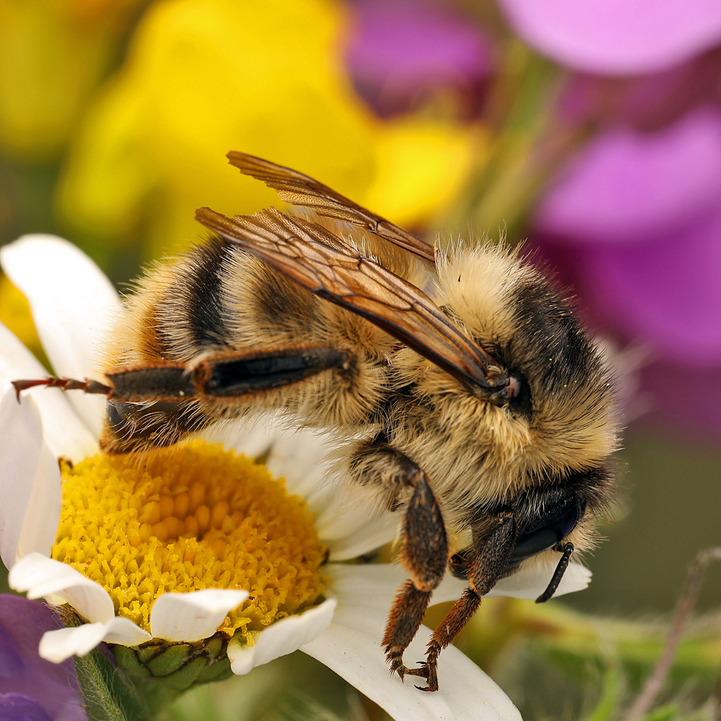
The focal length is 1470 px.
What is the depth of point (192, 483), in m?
0.04
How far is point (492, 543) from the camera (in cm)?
4.1
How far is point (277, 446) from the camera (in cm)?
4.9
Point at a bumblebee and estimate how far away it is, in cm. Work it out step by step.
Pixel: (382, 381)
Edge pixels: (153, 269), (608, 498)
Size in pixels = sqrt((608 - 153)^2 + (498 - 269)^2) = 509 px
Physical size: about 1.5 cm
Distance = focal length * physical size / size in pixels = 1470 * 1.5 / 509 = 4.3 cm
